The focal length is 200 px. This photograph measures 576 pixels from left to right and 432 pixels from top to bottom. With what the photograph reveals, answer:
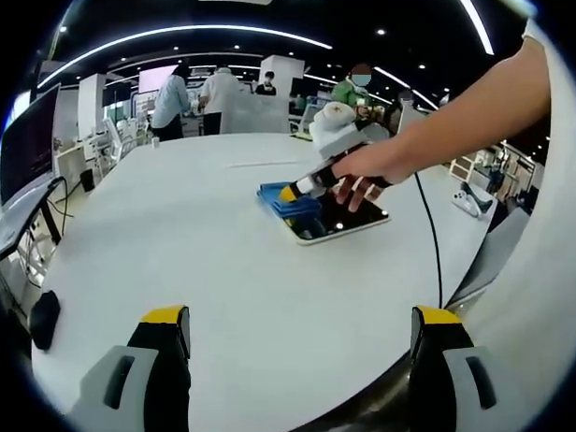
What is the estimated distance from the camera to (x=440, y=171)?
1.128 m

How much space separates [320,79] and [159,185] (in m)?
6.696

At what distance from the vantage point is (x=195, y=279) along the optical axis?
0.727ft

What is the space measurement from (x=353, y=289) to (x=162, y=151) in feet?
2.908

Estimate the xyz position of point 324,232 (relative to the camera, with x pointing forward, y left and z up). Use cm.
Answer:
(32.6, -6.2, -2.7)

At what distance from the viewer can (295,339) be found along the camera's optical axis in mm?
172

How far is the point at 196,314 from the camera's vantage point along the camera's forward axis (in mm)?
180

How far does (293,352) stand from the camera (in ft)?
0.522

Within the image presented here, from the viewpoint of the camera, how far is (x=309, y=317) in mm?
196

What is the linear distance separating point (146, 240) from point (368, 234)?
0.390m

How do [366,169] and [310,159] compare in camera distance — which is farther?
[310,159]

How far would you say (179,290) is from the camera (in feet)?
0.664

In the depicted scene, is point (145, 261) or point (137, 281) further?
point (145, 261)

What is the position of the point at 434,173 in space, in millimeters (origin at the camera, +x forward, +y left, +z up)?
(983, -922, 279)

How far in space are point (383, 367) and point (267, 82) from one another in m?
4.742

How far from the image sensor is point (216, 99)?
5.968 ft

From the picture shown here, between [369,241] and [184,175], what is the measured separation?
49.1cm

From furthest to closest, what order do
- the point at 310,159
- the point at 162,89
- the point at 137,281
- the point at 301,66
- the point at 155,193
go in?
the point at 301,66
the point at 162,89
the point at 310,159
the point at 155,193
the point at 137,281

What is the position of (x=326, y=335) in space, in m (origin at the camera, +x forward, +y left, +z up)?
(0.178, -0.040, -0.125)

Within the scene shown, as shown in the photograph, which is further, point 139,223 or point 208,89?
point 208,89

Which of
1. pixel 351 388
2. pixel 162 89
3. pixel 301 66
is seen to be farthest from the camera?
pixel 301 66

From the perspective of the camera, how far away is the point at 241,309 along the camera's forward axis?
0.643ft

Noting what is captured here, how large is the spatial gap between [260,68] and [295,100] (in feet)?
9.278
